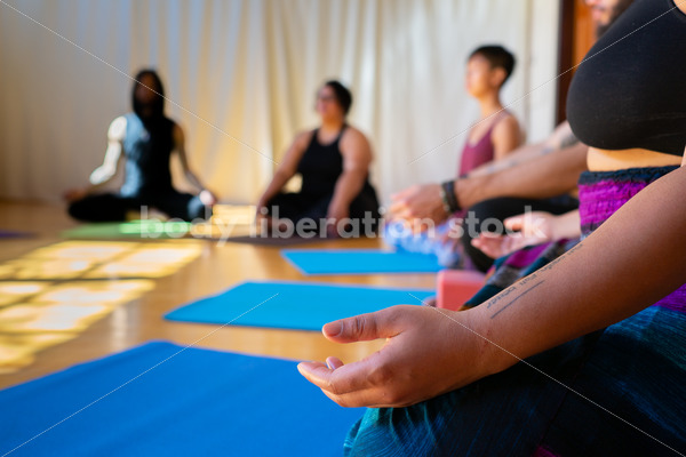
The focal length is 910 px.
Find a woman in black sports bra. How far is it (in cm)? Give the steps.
Position in the image: (325, 176)
Edge pixels: (313, 234), (342, 85)
Size in pixels = sqrt((342 - 313)^2 + (234 - 85)^2) = 152 px
True size ≈ 77.4 cm
Distance from the camera = focal length * true size / size in pixels = 910 * 77.4 / 152 = 463.4 cm
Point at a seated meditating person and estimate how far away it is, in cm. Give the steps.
Position in the image: (473, 151)
Edge pixels: (428, 251), (510, 53)
Size in pixels = sqrt((510 - 428)^2 + (251 - 53)^2) = 214 px
True size ≈ 90.1 cm
Distance from the camera = focal length * true size / size in pixels = 910 * 90.1 / 214 = 383.1 cm
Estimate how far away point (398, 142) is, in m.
6.470
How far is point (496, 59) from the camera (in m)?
3.862
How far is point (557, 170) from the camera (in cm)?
221.8
